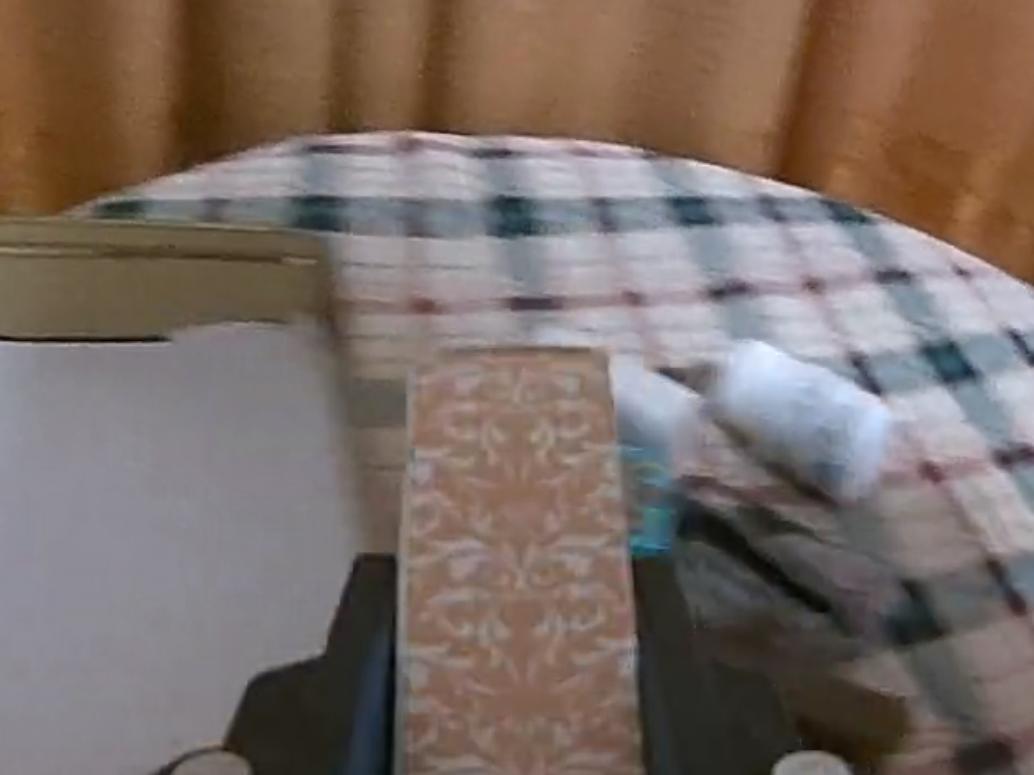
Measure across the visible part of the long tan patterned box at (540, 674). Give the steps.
Real size: about 2.4 cm
Endpoints: (399, 674), (634, 674)
Size in the image = 634 - 399 = 235 px
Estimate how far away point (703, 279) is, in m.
0.41
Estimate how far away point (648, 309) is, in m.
0.39
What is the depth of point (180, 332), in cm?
32.1
